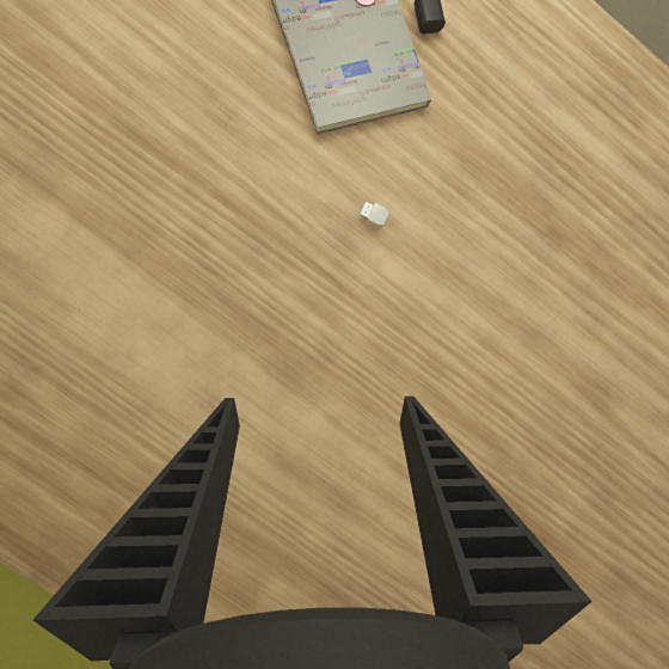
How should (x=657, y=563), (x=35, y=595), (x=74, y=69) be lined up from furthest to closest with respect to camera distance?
1. (x=657, y=563)
2. (x=74, y=69)
3. (x=35, y=595)

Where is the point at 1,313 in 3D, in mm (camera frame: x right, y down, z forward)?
(-300, -19, 326)

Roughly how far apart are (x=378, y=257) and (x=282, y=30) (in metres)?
0.26

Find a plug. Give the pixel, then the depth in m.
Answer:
(374, 214), 0.369 m

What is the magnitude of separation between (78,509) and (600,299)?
570 millimetres

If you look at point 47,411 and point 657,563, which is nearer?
point 47,411

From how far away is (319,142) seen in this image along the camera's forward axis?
375 millimetres

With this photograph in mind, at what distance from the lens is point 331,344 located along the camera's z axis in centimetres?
36.4

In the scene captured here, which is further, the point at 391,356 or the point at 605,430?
the point at 605,430

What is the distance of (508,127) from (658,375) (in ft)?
1.08

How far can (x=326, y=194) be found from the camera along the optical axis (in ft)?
1.22

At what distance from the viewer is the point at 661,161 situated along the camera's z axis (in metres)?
0.43

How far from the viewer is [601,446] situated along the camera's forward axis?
39.7cm

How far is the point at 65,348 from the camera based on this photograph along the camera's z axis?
331 mm

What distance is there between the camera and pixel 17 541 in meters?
0.32

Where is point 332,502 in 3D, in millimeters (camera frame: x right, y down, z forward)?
(-2, 164, 355)

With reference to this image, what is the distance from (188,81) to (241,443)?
362 millimetres

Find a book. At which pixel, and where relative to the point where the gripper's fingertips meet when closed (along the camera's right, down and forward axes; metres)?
[351, 60], offset (0.023, -0.313, 0.228)

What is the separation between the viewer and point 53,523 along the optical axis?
1.054 ft
